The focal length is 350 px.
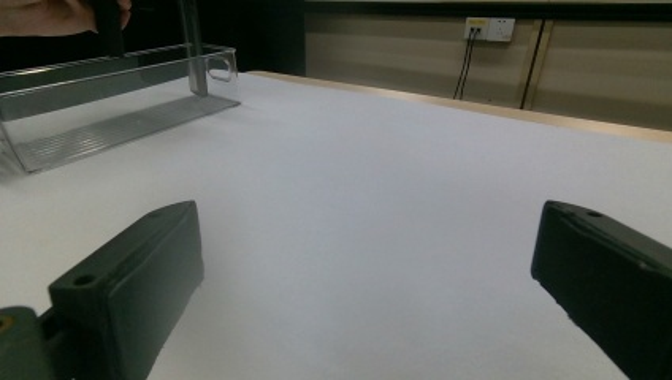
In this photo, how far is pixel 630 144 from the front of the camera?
331 mm

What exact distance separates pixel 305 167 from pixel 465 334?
0.650 ft

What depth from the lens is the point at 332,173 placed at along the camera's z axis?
30.3cm

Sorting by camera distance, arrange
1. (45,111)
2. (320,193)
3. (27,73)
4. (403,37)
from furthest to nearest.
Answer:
(403,37), (27,73), (45,111), (320,193)

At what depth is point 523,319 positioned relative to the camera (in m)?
0.17

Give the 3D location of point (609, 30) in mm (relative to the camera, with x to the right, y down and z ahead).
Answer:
(929, -539, 1160)

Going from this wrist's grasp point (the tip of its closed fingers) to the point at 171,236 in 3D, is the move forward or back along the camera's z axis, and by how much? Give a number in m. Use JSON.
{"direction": "back", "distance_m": 0.041}

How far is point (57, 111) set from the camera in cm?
31.6

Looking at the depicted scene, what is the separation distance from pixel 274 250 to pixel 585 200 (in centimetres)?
22.6

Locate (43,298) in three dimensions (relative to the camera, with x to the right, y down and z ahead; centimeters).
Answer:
(-16.2, 6.0, 18.9)

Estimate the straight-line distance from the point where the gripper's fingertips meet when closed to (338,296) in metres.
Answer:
0.09

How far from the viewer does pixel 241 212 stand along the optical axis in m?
0.26

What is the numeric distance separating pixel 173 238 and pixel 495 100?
157.3 cm

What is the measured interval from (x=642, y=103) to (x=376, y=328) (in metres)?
1.53

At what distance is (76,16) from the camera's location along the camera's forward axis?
34.9cm

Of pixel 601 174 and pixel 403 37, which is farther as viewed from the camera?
pixel 403 37

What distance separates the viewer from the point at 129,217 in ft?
0.83

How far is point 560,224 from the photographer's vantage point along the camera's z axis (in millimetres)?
83

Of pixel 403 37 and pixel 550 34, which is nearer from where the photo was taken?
pixel 550 34

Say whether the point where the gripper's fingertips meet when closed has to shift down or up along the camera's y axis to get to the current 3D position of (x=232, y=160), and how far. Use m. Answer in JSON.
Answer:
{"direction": "up", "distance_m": 0.034}

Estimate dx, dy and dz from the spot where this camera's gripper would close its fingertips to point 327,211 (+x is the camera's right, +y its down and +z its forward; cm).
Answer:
(-1.5, 0.9, 14.0)

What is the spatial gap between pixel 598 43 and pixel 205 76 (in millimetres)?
1372

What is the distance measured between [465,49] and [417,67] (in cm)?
21.1

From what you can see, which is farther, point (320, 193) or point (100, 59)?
point (100, 59)

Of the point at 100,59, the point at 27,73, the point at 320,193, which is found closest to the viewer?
the point at 320,193

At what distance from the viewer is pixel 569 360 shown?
14.8 centimetres

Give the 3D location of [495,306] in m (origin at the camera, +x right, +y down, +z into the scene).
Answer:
(0.081, 0.059, 0.174)
